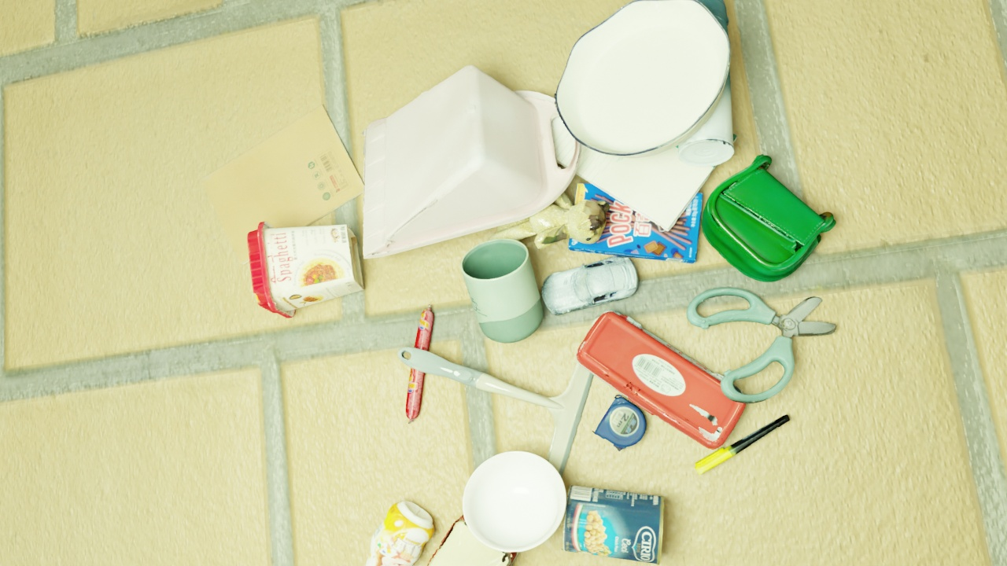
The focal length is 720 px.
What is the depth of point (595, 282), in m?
0.877
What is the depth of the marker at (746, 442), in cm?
84.2
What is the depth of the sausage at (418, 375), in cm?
93.1
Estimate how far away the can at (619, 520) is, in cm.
83.0
